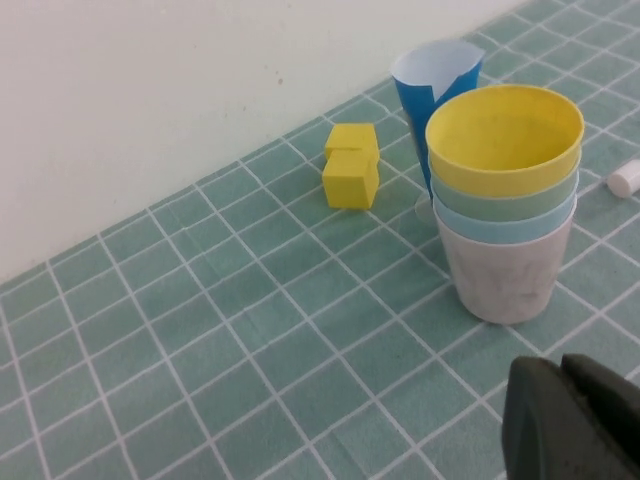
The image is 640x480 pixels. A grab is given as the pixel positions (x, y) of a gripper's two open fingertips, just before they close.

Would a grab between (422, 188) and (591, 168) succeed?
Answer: Yes

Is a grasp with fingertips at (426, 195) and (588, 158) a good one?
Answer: Yes

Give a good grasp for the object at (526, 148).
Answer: [[421, 173], [589, 166]]

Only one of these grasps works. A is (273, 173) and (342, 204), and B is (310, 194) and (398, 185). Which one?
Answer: B

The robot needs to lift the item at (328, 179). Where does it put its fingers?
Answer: [[318, 178], [391, 172]]

